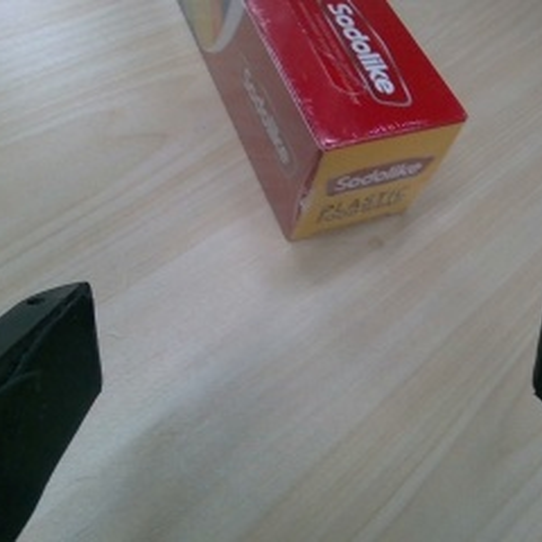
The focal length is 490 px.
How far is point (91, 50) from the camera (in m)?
0.209
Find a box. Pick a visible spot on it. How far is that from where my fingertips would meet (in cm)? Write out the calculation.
Where the fingertips would meet: at (310, 303), depth ≈ 11.4 cm
Box: at (346, 111), depth ≈ 14.6 cm
Ahead = object depth - fingertip depth = 14.6 - 11.4 = 3.2 cm
Right of the fingertips ≈ 1.4 cm
Down from the fingertips ≈ -5.5 cm
Total distance = √(ahead² + right² + down²) = √(3.2² + 1.4² + (-5.5)²) = 6.5 cm
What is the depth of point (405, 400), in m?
0.161
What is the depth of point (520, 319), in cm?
18.1
